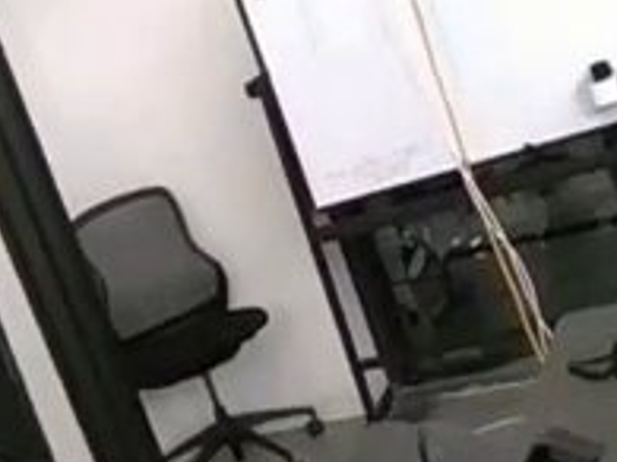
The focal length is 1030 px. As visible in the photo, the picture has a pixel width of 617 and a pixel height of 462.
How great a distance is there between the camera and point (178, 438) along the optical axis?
374.4 cm

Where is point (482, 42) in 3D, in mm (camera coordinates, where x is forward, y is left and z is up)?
(3027, -510, 547)

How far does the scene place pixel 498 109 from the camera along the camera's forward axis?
3.07 m

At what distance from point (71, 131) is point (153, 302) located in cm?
66.4

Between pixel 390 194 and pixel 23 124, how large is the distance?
267.9 cm

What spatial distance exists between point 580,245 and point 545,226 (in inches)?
5.22

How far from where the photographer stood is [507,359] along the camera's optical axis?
356.1 centimetres

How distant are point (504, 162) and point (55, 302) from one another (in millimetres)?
2623

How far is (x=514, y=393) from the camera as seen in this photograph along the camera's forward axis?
337.3 centimetres

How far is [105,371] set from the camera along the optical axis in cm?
65.5

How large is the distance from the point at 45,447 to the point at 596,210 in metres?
1.90

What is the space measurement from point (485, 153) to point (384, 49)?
43.7 cm

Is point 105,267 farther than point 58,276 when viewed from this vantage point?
Yes

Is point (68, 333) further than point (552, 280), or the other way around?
point (552, 280)

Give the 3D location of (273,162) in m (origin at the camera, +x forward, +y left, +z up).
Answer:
(3.507, 0.116, 0.227)

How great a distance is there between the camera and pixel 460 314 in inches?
140.66

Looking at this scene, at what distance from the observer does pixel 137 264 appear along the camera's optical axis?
3.58m

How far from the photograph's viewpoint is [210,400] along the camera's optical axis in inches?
144.54

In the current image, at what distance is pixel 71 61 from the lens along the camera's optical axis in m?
3.58

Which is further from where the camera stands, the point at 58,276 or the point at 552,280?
the point at 552,280

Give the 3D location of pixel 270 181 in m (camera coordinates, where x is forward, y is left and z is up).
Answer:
(3.522, 0.127, 0.163)
